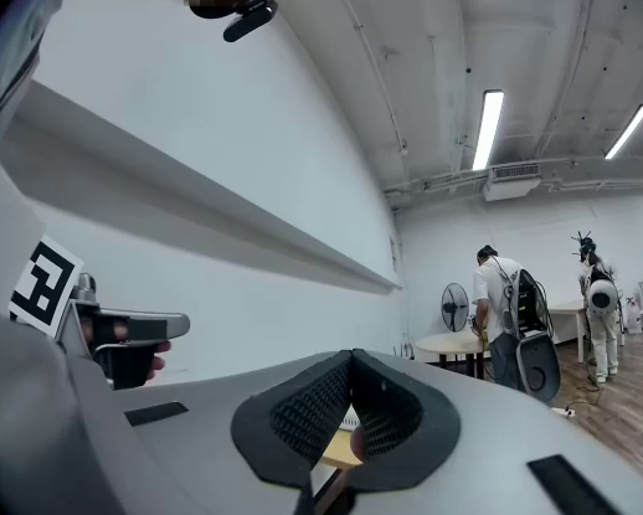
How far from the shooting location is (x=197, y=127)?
39.9 cm

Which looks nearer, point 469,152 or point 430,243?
point 469,152

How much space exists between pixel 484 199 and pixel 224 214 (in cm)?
399.9

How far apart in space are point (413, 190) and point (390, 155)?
34.66 inches

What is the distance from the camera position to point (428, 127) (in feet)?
5.898

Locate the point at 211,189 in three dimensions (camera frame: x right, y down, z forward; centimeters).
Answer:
(-30.9, -18.8, 47.9)

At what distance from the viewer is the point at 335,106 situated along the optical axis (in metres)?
1.484

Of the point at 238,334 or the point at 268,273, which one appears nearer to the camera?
the point at 238,334

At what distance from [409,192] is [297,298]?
2.825m

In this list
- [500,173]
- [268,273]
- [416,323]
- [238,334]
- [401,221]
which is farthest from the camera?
[401,221]

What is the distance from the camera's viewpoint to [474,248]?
265.6cm

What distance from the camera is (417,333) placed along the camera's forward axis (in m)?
2.974

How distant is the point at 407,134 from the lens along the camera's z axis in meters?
1.963

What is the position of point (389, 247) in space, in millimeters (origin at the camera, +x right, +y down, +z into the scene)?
(922, -138, 2452)

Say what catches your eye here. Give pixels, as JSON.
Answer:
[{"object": "table", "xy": [340, 447]}]

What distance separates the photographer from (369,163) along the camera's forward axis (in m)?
2.324

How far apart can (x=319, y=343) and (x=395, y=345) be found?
2.083m

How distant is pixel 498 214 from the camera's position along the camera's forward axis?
247.4cm
